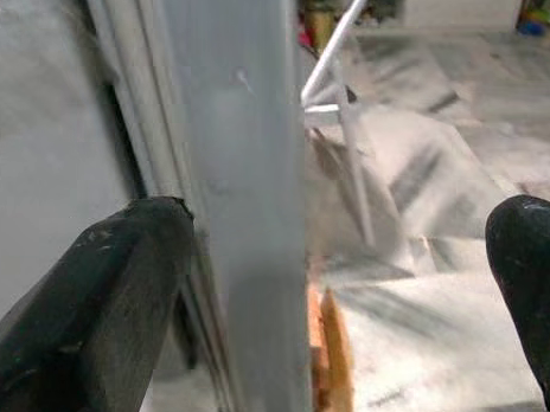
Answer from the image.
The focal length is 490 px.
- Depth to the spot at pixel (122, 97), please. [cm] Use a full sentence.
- Looking through the camera, the spot at pixel (122, 97) is about 10.4 centimetres away.
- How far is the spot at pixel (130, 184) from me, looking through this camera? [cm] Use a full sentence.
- The distance between the lens and the spot at pixel (130, 184) is 11.7 centimetres.
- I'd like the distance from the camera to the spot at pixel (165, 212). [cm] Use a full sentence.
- In camera coordinates, the spot at pixel (165, 212) has a depth of 9.5 centimetres.
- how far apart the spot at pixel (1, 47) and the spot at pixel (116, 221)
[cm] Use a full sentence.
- The Euclidean distance from the spot at pixel (1, 47) to the spot at pixel (116, 221) measures 4.7 centimetres.
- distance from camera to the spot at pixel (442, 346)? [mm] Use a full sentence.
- The depth of the spot at pixel (442, 346) is 913 millimetres.
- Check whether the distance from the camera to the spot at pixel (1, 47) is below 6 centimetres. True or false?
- false
